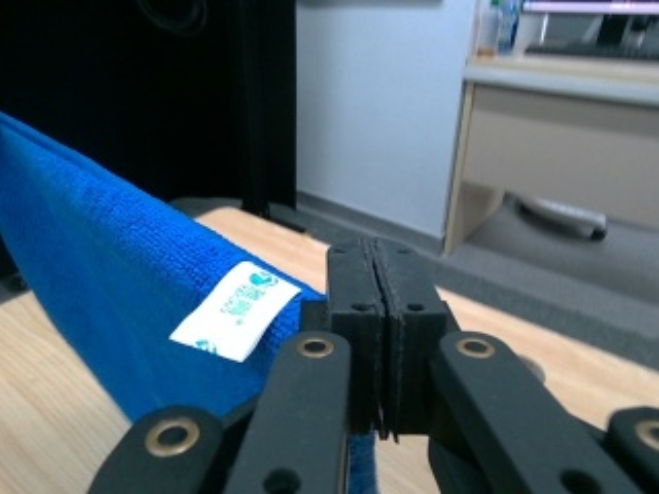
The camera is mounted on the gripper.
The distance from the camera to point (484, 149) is 60.4 in.
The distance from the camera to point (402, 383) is 2.9 in.
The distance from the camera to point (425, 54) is 59.0 in.
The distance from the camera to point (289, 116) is 66.7 in.
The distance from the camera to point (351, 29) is 64.2 in.
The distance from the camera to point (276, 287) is 4.0 in.
